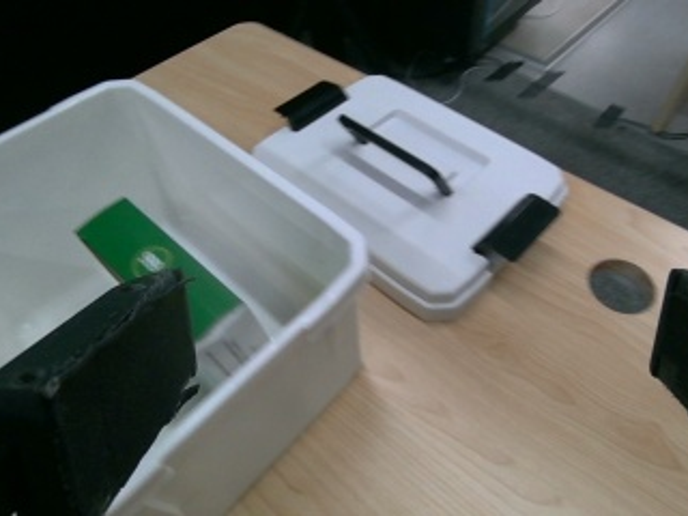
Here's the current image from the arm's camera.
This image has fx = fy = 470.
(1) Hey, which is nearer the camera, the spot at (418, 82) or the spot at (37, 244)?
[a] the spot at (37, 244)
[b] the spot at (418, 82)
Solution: a
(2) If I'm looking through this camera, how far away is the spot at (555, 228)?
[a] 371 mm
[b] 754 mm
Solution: a
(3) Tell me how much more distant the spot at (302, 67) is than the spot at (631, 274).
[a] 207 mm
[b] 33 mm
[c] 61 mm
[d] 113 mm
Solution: a
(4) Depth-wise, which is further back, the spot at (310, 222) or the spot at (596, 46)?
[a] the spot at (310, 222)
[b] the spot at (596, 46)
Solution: b
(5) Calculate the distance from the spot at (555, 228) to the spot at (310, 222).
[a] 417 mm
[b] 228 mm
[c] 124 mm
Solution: b
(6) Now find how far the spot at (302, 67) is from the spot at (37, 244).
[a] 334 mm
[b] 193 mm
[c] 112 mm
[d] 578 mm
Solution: a
